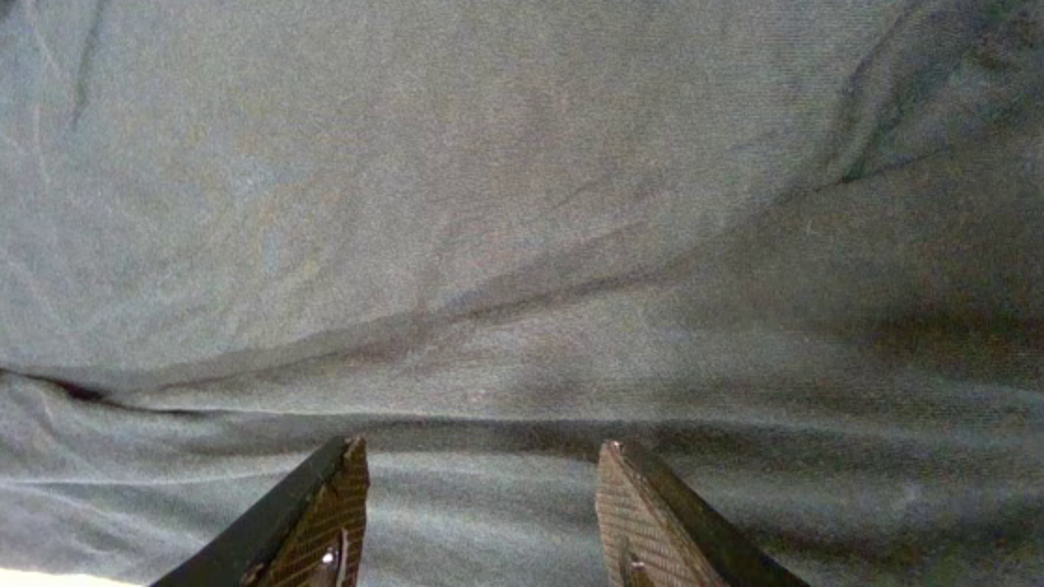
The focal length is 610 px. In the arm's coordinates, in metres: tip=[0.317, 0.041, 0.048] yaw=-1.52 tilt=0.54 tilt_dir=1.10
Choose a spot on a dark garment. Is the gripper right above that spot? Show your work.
Dark garment: at (492, 191)
Going straight down, the gripper lands at: (592, 357)
Error right in the image: about -0.028 m
Error up in the image: about 0.038 m
Image right, in the arm's axes = (cos(yaw), sin(yaw)) = (cos(-1.52), sin(-1.52)) = (0.051, -0.999)
Image up, in the arm's axes = (-sin(yaw), cos(yaw)) = (0.999, 0.051)
Move = error right * image right + error up * image up = -0.028 * (0.051, -0.999) + 0.038 * (0.999, 0.051) = (0.037, 0.030) m
Target = tip + move = (0.317, 0.041) + (0.037, 0.030) = (0.354, 0.071) m
Distance to move = sqrt(0.037^2 + 0.030^2) = 0.048 m
Lined up (within 0.02 m)? 0.048 >= 0.02, so no
